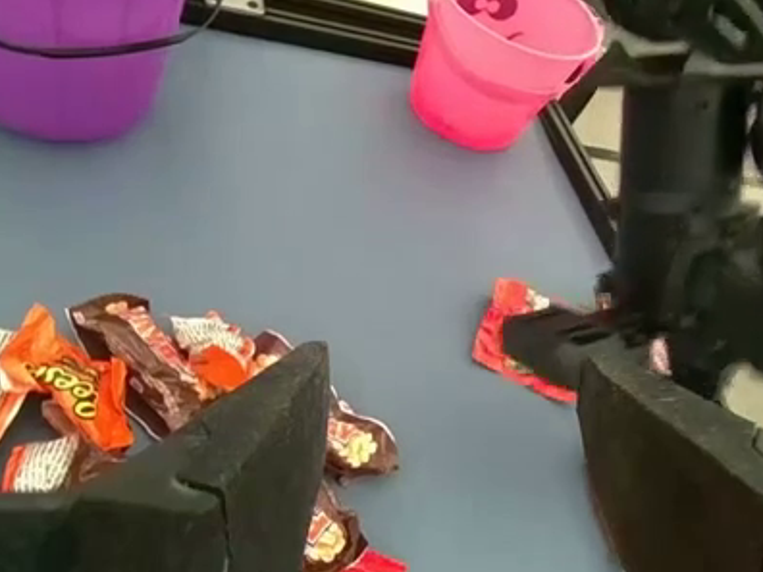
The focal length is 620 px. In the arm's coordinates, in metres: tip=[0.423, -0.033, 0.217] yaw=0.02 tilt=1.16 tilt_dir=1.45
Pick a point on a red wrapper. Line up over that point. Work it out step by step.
Red wrapper: pixel (521, 295)
Where the gripper would land: below the picture
Gap right in the picture ≈ 0.143 m
Gap up in the picture ≈ 0.224 m
Picture right, in the arm's axes = (cos(yaw), sin(yaw)) = (cos(0.02), sin(0.02)) = (1.000, 0.020)
Picture up, in the arm's axes = (-sin(yaw), cos(yaw)) = (-0.020, 1.000)
Move = gap right × picture right + gap up × picture up = 0.143 × (1.000, 0.020) + 0.224 × (-0.020, 1.000) = (0.139, 0.227) m
Goal = tip + move = (0.423, -0.033) + (0.139, 0.227) = (0.562, 0.194) m
Distance to move = √(0.139² + 0.227²) = 0.266 m
Already lined up (within 0.02 m)? 0.266 ≥ 0.02, so no
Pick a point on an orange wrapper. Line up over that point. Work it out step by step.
Orange wrapper: pixel (45, 366)
Where the gripper would land: below the picture
Gap right in the picture ≈ -0.115 m
Gap up in the picture ≈ 0.091 m
Picture right, in the arm's axes = (cos(yaw), sin(yaw)) = (cos(0.02), sin(0.02)) = (1.000, 0.020)
Picture up, in the arm's axes = (-sin(yaw), cos(yaw)) = (-0.020, 1.000)
Move = gap right × picture right + gap up × picture up = -0.115 × (1.000, 0.020) + 0.091 × (-0.020, 1.000) = (-0.117, 0.089) m
Goal = tip + move = (0.423, -0.033) + (-0.117, 0.089) = (0.306, 0.056) m
Distance to move = √((-0.117)² + 0.089²) = 0.147 m
Already lined up (within 0.02 m)? 0.147 ≥ 0.02, so no
